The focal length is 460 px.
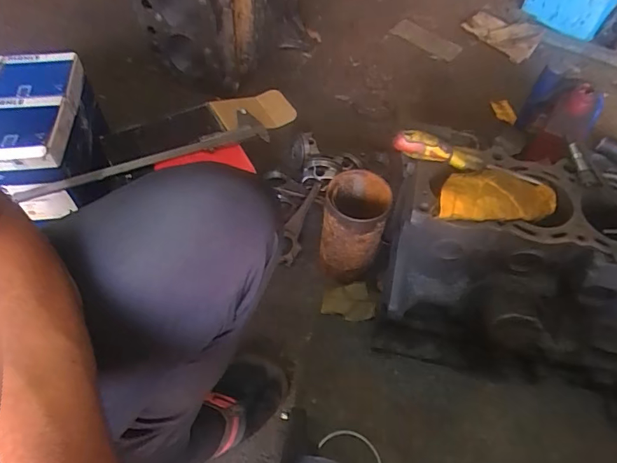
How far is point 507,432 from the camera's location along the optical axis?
67.7cm

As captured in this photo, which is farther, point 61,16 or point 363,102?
point 61,16

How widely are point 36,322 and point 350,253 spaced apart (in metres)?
0.492

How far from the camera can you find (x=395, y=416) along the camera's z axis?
67.9 centimetres

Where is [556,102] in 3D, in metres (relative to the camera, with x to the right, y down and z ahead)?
(0.453, -0.237, 0.838)

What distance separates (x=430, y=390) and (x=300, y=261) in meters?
0.303

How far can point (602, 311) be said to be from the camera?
0.621 metres

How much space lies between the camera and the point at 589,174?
1.930ft

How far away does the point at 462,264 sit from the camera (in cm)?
61.5

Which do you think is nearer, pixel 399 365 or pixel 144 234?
pixel 144 234

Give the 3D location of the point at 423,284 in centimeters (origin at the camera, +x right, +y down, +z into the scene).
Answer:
(16.5, 7.6, 65.5)

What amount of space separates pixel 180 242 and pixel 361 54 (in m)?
0.995

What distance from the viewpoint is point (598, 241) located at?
1.799ft

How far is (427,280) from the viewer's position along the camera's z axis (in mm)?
651

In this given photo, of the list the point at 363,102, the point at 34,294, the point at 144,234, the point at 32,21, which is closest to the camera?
the point at 34,294

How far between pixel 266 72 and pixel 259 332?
688 mm

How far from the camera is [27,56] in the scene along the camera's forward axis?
0.793m

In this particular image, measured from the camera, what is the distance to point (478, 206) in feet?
1.767

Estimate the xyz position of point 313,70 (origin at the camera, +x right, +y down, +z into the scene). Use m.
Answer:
(0.014, -0.410, 1.172)

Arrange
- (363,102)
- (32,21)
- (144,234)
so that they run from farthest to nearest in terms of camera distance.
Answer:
(32,21), (363,102), (144,234)

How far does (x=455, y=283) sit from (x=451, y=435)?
0.227 m

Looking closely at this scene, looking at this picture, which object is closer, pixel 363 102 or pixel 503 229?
pixel 503 229

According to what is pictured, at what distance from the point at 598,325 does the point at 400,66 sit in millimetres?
768
